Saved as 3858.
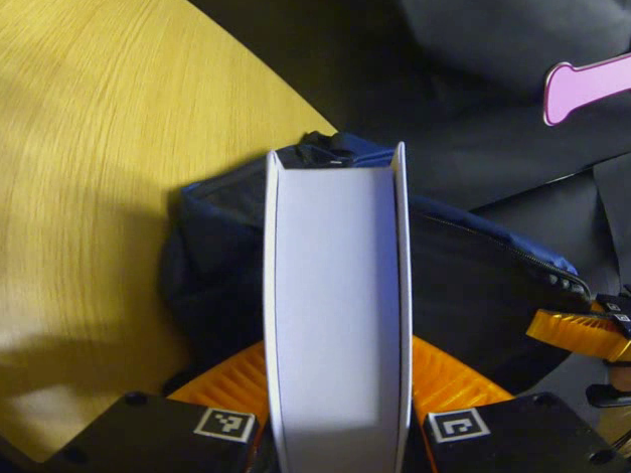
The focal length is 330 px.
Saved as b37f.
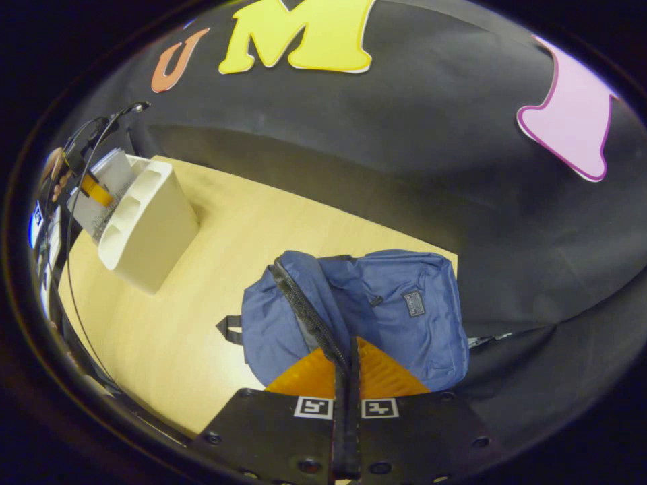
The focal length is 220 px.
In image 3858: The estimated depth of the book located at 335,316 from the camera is 8.8 centimetres.
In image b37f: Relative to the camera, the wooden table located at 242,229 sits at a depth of 49.3 centimetres.
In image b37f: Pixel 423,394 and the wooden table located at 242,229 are 49.9 centimetres apart.
